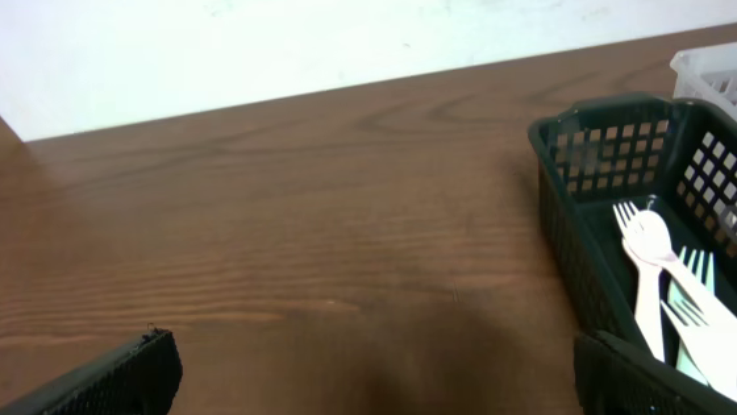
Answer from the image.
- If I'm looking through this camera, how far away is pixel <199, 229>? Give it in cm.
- About 42.1 centimetres.
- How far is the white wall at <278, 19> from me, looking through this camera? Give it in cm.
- About 52.0 centimetres.
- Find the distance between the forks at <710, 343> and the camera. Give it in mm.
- About 252 millimetres.
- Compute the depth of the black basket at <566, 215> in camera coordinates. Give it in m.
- About 0.266 metres.
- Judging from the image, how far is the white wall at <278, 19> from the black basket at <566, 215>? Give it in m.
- About 0.418 metres.
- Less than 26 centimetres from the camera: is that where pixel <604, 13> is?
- No.
